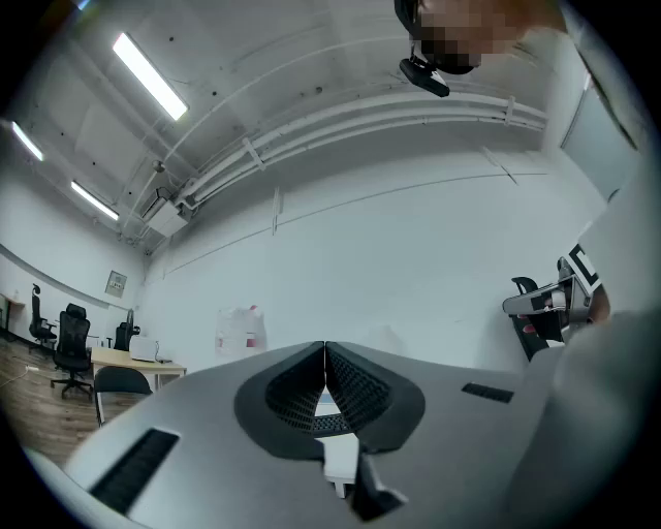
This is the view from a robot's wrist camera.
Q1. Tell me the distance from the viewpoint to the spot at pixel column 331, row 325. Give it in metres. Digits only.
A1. 0.95

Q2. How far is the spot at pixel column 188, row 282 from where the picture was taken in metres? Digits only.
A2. 1.69

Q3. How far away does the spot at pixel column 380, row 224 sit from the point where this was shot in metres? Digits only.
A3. 1.14

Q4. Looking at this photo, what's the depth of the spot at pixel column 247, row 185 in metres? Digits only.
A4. 2.09

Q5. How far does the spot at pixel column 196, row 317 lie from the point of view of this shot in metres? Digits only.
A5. 1.38

